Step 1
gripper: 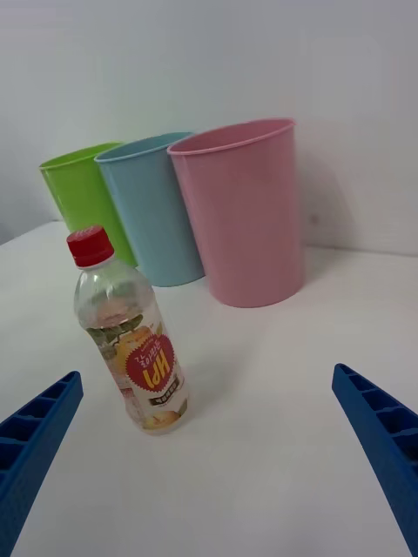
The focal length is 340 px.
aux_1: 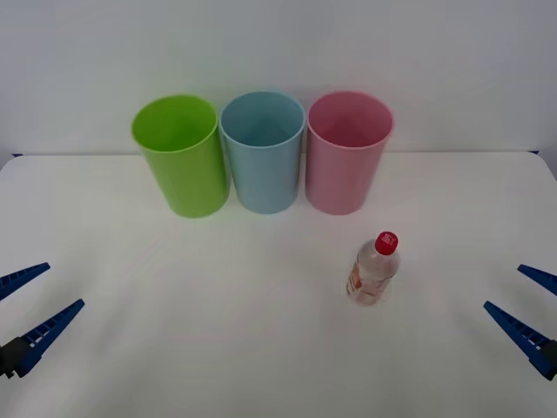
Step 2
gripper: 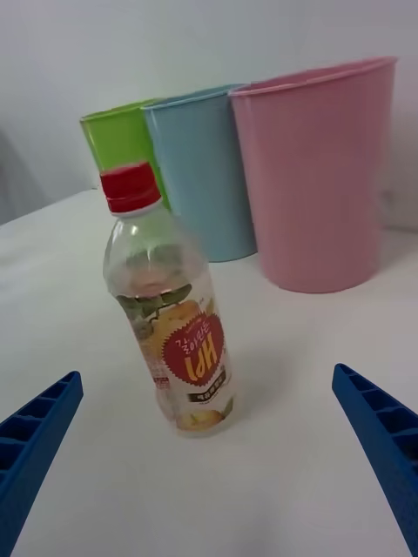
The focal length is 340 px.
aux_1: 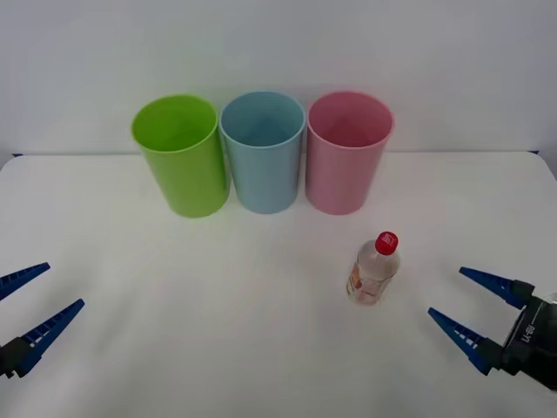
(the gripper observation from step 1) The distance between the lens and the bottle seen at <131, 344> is 28.3 centimetres.
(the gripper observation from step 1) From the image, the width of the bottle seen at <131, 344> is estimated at 5.9 centimetres.
